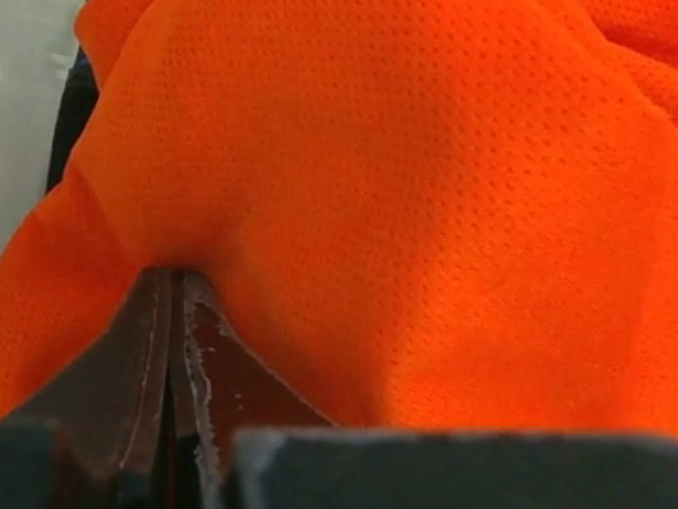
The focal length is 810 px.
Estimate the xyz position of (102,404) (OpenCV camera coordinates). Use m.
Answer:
(-0.025, 0.016, 0.083)

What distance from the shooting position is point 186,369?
0.096 meters

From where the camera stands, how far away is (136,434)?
7.4 centimetres

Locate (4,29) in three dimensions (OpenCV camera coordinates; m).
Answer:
(-0.089, -0.060, 0.202)

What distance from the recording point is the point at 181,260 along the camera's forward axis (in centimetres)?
12.8

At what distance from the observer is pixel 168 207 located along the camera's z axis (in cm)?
12.4

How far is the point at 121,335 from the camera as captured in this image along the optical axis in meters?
0.106

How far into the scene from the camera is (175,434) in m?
0.078

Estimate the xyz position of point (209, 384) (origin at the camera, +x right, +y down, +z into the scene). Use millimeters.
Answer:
(-15, 14, 91)

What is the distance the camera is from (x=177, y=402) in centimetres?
8.6

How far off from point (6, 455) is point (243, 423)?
0.162 feet

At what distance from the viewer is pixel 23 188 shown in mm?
197

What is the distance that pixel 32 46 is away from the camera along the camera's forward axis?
20.5 cm
